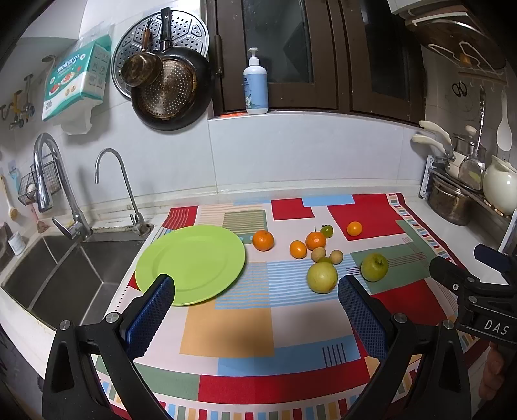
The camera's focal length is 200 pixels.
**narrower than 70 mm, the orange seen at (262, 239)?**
yes

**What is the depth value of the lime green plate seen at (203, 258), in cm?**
around 37.1 cm

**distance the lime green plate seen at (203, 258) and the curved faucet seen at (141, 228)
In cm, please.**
around 25.2 cm

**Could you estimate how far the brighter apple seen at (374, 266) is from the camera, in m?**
around 0.274 m

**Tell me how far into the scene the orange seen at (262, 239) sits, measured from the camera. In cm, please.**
around 37.5 cm

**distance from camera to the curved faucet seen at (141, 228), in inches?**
around 19.1 in

